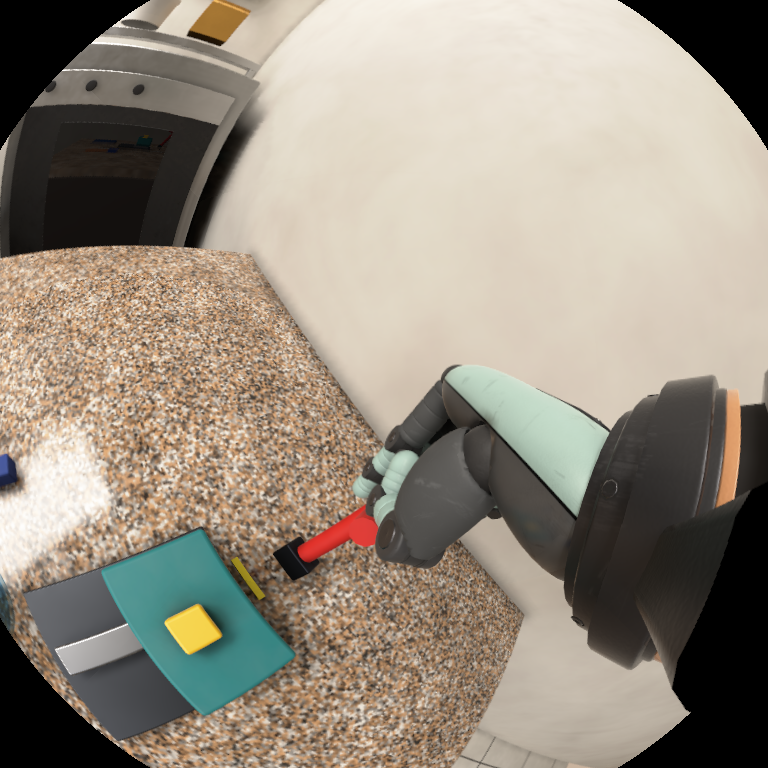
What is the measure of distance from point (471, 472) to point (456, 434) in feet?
0.042

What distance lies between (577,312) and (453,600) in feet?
1.613

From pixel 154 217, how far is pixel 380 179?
936 millimetres

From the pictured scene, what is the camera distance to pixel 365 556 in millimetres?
334

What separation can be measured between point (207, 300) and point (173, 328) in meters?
0.123

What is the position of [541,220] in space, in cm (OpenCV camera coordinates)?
(22.7, -23.5, 29.4)

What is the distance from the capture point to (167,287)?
41.1cm

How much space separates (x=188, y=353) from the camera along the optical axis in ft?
1.204

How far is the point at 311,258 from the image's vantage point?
0.551 m

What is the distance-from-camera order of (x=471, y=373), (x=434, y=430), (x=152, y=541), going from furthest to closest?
1. (x=152, y=541)
2. (x=434, y=430)
3. (x=471, y=373)

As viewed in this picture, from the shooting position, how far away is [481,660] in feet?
0.887

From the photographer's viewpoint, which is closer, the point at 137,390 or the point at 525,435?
the point at 525,435

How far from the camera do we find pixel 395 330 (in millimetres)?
464

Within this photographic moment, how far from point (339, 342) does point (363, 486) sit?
1.387 ft

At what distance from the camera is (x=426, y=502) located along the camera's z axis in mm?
75

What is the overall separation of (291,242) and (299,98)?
0.589m

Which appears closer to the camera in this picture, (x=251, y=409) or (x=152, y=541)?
(x=152, y=541)

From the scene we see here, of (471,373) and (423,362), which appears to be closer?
(471,373)

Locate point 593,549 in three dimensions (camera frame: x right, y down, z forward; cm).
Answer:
(3.5, 2.8, 3.0)

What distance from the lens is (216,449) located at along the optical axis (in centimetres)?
30.9

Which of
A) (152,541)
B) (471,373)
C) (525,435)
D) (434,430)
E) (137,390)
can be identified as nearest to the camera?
(525,435)

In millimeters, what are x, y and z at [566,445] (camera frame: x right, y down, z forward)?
(40, 13, 49)

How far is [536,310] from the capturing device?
1.082ft
